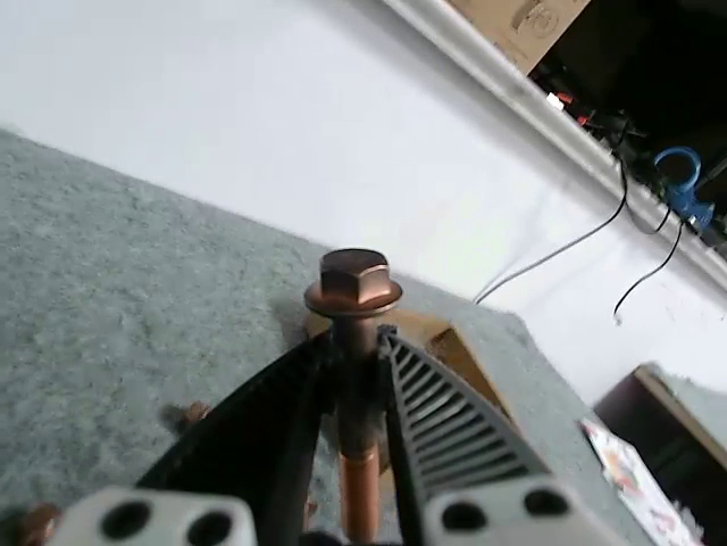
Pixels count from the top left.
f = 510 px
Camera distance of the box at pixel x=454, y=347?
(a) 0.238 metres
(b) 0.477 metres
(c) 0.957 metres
b
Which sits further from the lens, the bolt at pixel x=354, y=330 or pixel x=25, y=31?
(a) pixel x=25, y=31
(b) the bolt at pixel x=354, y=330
a
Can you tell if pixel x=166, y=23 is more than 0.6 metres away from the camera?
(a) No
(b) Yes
a
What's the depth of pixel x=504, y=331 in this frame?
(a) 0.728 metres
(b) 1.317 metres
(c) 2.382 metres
a
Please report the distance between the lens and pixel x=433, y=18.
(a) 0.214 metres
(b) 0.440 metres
b
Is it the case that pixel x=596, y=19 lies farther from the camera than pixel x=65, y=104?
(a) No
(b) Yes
b
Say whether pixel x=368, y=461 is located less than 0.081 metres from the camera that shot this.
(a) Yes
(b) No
b
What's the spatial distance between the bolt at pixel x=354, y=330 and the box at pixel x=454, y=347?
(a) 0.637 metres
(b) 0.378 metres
b
